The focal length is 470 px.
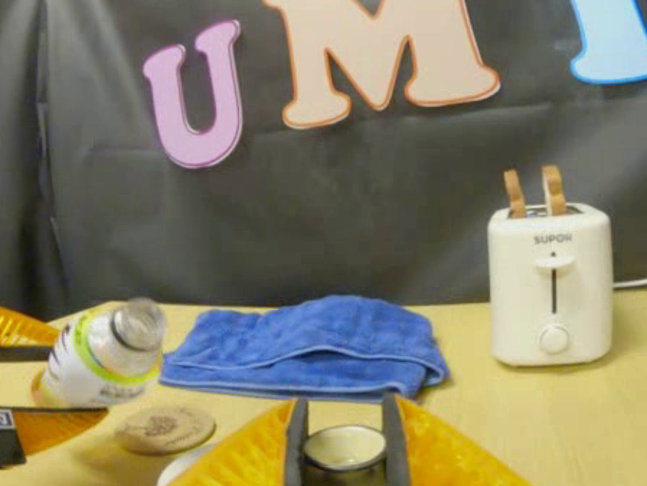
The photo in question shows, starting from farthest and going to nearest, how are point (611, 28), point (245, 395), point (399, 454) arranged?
point (611, 28) > point (245, 395) > point (399, 454)

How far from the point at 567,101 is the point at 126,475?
75.1cm

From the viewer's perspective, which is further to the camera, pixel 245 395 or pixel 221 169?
pixel 221 169

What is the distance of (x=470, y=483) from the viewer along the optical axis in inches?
3.45

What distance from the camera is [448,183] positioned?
2.355 ft

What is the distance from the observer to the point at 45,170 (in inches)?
42.27

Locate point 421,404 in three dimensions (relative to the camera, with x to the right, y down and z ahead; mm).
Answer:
(85, 165, 386)

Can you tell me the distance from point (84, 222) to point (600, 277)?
107.4cm

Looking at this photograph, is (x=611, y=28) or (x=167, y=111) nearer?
(x=611, y=28)

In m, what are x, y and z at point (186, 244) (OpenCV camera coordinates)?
(-0.287, 0.006, 0.941)

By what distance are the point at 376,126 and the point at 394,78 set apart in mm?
97

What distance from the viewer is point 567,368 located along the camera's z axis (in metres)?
0.393

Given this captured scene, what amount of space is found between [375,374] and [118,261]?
79.7 cm

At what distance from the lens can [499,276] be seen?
42.2cm

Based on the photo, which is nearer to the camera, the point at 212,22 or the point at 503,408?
the point at 503,408

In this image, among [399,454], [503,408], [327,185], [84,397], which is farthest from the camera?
[327,185]

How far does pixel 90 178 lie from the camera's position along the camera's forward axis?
1.009 metres

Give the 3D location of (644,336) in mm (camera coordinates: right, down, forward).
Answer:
(349, 123, 412)

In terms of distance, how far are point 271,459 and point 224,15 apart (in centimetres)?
96.0

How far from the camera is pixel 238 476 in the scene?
95 mm

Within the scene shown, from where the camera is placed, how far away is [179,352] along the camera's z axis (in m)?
0.519

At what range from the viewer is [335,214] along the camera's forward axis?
0.806m

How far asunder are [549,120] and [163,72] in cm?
77.9
